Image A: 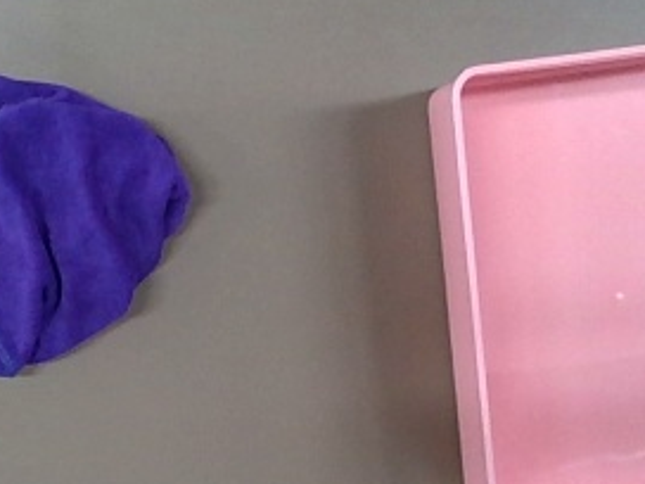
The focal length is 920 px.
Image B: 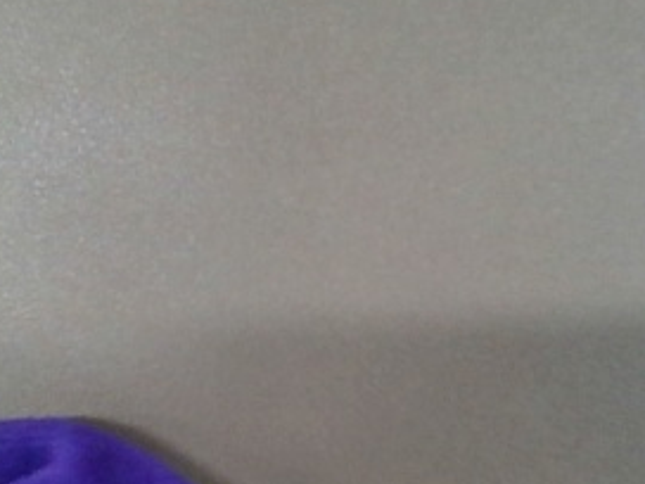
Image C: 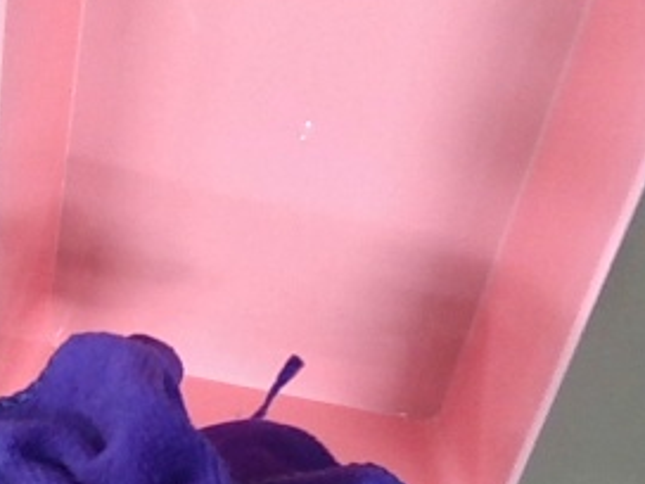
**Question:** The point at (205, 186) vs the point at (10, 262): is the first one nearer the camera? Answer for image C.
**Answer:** No.

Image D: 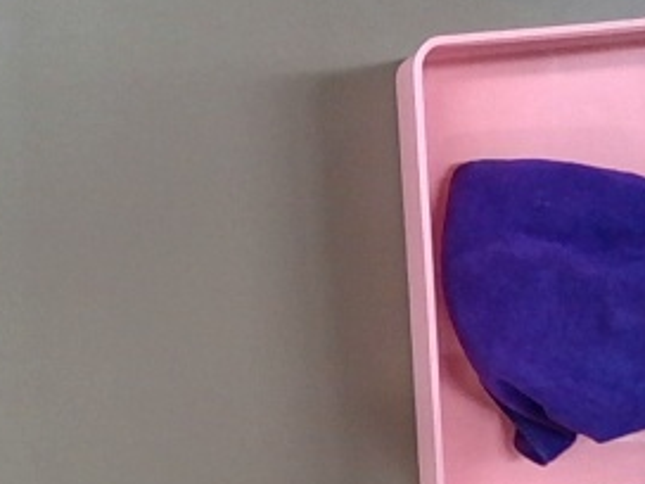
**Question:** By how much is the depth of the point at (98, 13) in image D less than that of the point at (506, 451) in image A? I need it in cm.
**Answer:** 8.3 cm.

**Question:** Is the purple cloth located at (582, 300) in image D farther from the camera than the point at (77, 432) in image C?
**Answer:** Yes.

